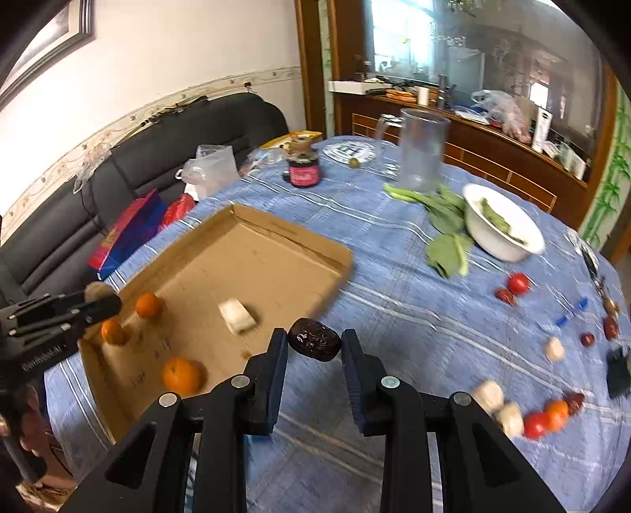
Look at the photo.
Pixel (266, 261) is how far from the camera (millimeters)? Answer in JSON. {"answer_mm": 296}
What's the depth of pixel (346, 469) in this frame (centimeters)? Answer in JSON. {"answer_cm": 14.2}
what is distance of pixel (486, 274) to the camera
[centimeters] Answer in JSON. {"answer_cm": 25.9}
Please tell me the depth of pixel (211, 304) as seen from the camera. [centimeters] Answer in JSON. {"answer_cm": 25.6}
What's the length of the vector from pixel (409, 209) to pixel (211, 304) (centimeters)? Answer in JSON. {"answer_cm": 31.4}
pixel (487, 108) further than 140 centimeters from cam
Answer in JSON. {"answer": false}
